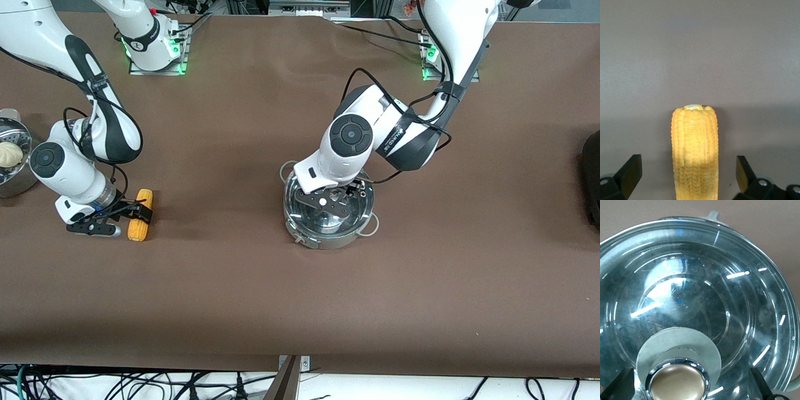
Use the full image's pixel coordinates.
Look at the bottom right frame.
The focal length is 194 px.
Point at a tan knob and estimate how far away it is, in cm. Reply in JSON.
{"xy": [678, 387], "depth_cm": 13.2}
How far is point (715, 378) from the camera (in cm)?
16.0
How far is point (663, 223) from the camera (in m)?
0.166
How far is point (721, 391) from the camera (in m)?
0.231
